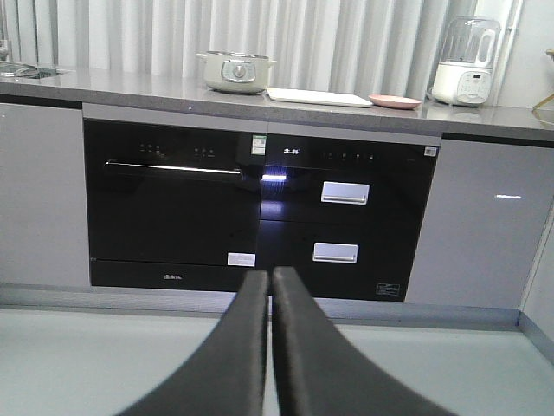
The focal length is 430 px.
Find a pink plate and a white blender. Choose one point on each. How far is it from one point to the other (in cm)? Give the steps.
Pink plate: at (395, 102), depth ≈ 155.3 cm
White blender: at (467, 65), depth ≈ 177.6 cm
Gap in the image plane ≈ 40.9 cm
Depth gap = 177.6 - 155.3 = 22.3 cm
Total distance = sqrt(gap in the image plane^2 + depth gap^2) = sqrt(40.9^2 + 22.3^2) = 46.6 cm
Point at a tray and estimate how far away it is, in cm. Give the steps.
Location: (318, 97)
Edges: (266, 93), (371, 102)
Size in pixels = sqrt((371 - 266)^2 + (102 - 93)^2) = 105 px
Physical size ≈ 38.1 cm
Distance from the camera = focal length * physical size / size in pixels = 430 * 38.1 / 105 = 156.0 cm
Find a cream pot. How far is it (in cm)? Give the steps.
Location: (234, 73)
Edges: (204, 69), (268, 76)
Size in pixels = sqrt((268 - 204)^2 + (76 - 69)^2) = 64 px
Physical size ≈ 23.5 cm
Distance from the camera = focal length * physical size / size in pixels = 430 * 23.5 / 64 = 157.9 cm
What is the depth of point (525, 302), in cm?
172.0
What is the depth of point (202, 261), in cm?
154.9
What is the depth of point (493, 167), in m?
1.471
